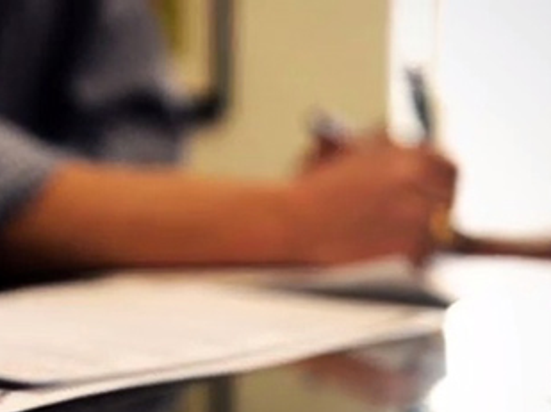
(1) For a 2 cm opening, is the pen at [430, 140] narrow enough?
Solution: yes
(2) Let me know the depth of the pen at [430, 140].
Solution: about 103.2 cm
